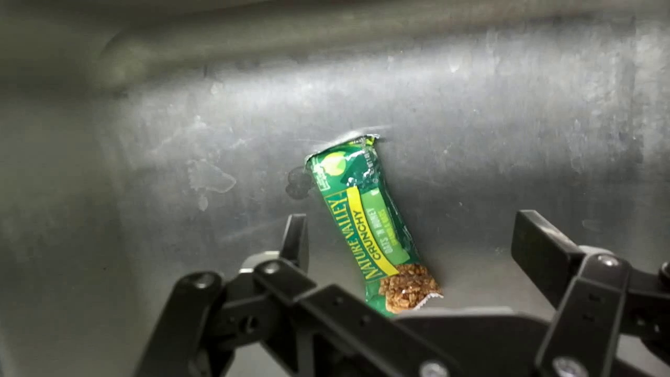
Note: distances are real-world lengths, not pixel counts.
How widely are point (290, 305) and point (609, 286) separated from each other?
80mm

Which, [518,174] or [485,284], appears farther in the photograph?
[485,284]

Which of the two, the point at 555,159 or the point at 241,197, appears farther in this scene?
the point at 241,197

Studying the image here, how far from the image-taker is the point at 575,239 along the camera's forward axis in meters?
0.254

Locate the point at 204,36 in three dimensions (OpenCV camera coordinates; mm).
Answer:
(-87, -96, 248)

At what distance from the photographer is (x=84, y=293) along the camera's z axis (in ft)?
0.745

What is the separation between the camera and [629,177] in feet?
0.785

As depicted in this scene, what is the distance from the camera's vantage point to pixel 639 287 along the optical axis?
10.7cm

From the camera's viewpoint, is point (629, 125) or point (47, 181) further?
point (629, 125)

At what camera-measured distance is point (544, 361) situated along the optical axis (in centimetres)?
7.0

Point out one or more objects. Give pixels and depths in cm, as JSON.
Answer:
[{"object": "green-wrapped bar", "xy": [372, 222], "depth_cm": 24.2}]

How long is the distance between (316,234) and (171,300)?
180 mm

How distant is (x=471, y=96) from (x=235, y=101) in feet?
0.509

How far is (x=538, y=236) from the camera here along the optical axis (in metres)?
0.139

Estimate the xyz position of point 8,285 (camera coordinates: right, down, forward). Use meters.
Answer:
(-0.158, 0.048, 0.184)

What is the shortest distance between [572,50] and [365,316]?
22.5 cm

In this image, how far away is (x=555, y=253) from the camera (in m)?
0.128

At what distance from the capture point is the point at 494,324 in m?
0.089
